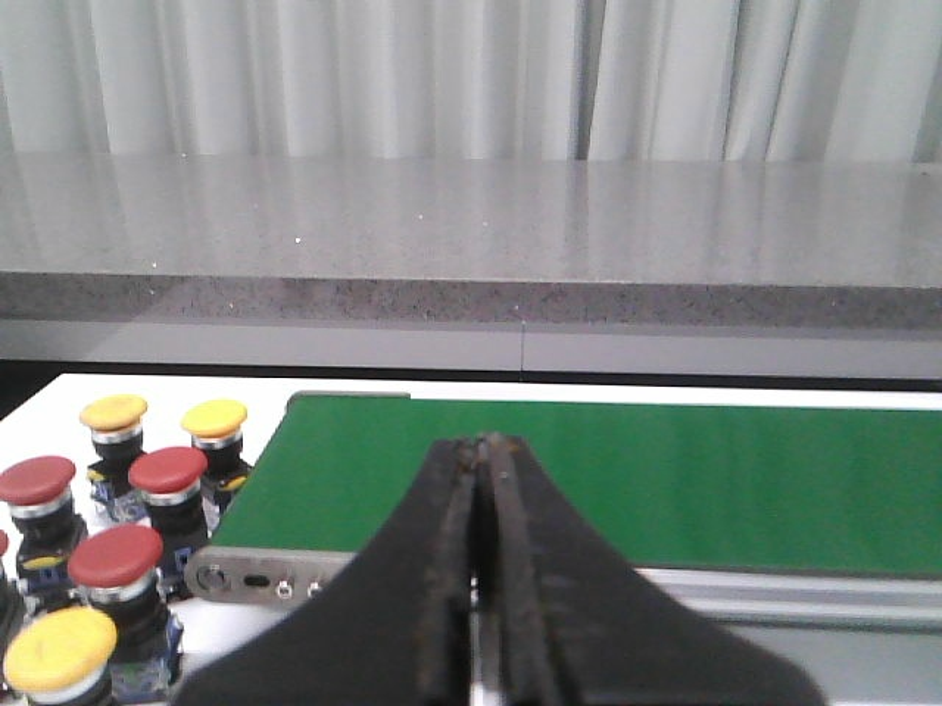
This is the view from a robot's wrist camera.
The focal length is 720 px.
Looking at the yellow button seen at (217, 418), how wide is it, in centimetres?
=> 3.6
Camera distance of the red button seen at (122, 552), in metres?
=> 0.319
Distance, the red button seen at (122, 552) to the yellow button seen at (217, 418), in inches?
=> 4.6
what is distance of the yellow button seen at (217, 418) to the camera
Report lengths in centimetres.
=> 42.9
